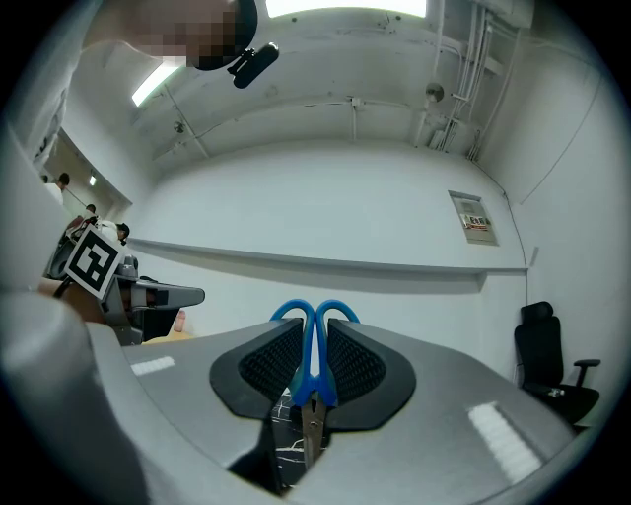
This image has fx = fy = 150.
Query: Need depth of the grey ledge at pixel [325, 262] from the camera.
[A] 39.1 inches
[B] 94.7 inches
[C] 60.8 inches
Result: A
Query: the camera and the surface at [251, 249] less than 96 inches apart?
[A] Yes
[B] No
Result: A
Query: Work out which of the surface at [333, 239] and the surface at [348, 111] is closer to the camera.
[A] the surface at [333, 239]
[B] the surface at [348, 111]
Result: A
